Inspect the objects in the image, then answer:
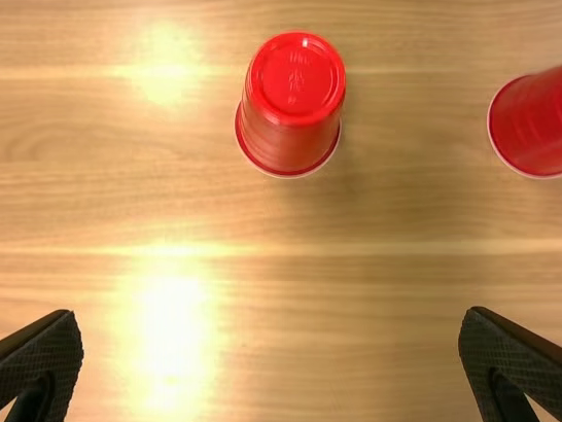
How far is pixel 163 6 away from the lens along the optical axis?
1.185 ft

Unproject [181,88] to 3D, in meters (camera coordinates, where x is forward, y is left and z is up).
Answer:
(0.359, 0.090, 0.112)

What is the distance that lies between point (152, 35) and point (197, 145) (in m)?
0.112

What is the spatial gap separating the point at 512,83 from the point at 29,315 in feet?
1.578

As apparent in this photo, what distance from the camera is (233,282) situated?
35.3cm

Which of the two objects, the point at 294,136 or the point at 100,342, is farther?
the point at 100,342

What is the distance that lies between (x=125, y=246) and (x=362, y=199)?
0.214 m

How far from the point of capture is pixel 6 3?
355 millimetres

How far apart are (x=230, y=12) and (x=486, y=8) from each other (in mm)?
241

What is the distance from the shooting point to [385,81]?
0.368 meters

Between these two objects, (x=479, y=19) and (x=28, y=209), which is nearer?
(x=28, y=209)

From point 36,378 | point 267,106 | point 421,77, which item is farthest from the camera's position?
point 421,77

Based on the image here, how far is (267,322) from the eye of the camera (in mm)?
353

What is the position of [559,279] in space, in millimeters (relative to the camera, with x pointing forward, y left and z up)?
(366, -248, -61)

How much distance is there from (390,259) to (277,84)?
0.631 feet

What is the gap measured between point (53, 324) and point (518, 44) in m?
0.438

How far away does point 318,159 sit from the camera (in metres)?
0.338

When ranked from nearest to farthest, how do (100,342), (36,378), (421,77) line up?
(36,378) → (100,342) → (421,77)

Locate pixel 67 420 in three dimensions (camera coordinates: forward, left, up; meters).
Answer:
(0.342, 0.183, -0.180)

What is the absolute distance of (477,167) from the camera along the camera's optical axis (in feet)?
1.207

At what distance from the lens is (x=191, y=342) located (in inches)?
13.76

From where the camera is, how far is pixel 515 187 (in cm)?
36.9

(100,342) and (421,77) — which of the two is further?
(421,77)
